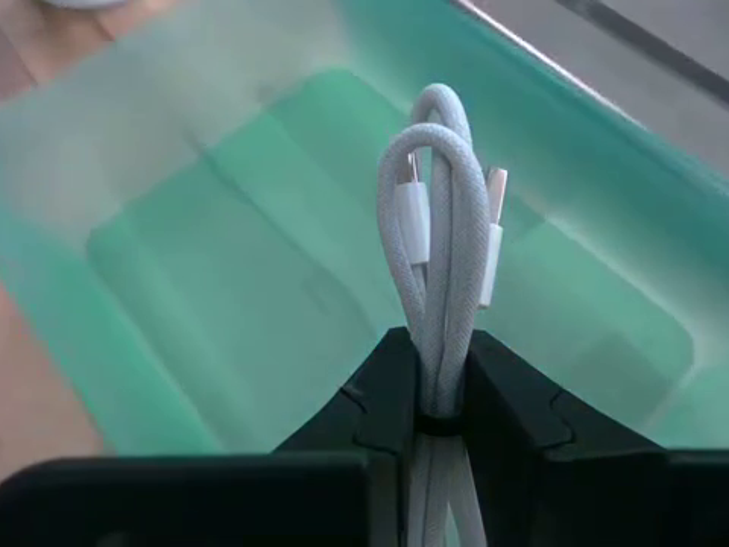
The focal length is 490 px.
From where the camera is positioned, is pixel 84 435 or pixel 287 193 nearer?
pixel 84 435

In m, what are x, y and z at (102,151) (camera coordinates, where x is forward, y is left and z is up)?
(0.263, 0.134, 0.063)

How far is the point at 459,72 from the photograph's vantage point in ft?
0.75

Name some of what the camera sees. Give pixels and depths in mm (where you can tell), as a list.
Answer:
- silvery-white cord (439, 228)
- green bin (220, 274): 228 mm

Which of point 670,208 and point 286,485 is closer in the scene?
point 286,485

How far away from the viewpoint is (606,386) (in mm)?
189

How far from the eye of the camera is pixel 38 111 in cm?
28.2

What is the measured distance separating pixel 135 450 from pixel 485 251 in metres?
0.17

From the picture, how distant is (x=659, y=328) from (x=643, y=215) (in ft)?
0.16

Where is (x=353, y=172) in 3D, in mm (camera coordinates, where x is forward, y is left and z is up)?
(248, 5, 50)

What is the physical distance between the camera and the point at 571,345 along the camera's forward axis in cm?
19.6

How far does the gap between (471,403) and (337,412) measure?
3.4 centimetres

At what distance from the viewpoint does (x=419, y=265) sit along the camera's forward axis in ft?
0.32

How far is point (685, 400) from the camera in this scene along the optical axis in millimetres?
184

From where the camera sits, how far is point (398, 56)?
0.25 m

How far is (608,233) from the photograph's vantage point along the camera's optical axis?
0.21 meters

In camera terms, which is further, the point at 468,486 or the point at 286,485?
the point at 468,486

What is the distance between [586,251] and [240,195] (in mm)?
165
